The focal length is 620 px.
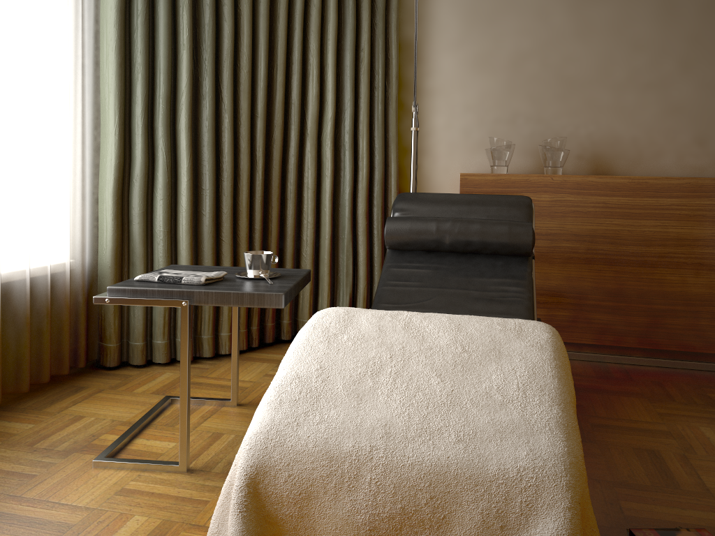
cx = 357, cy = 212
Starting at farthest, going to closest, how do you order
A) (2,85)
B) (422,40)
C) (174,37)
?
(422,40) → (174,37) → (2,85)

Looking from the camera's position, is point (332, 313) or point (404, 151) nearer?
point (332, 313)

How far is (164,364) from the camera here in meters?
2.77

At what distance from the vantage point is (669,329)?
2889mm

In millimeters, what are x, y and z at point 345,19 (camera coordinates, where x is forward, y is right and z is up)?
(3202, -63, 1001)

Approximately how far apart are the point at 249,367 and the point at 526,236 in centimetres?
135

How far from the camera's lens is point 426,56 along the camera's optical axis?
3530 millimetres

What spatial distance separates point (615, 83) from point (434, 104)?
971 millimetres

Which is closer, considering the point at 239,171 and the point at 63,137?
the point at 63,137

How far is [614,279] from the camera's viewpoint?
2.94 m

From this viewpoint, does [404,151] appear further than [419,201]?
Yes

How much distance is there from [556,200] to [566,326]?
612 millimetres

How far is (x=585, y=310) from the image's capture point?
9.74 ft

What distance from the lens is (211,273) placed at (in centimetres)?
193

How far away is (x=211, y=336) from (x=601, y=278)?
186 cm

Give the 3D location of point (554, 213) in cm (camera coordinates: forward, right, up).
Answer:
(298, 95, -1)

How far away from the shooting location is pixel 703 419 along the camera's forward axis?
7.40 ft

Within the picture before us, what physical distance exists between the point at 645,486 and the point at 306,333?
109 cm

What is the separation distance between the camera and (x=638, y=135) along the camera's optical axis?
10.8ft

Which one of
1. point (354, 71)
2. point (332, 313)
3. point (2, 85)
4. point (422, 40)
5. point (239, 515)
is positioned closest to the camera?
point (239, 515)

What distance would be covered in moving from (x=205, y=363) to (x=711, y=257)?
236 centimetres

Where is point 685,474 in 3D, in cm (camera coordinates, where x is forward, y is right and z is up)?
(181, 96, -77)

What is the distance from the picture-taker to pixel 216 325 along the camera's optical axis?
2904mm
